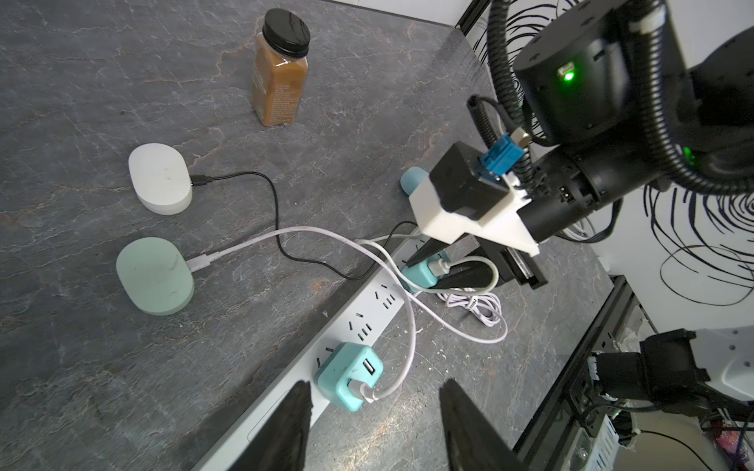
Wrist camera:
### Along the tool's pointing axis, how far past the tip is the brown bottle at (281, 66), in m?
0.240 meters

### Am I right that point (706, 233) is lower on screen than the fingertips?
no

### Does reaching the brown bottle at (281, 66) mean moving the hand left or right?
left

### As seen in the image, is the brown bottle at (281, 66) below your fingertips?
no

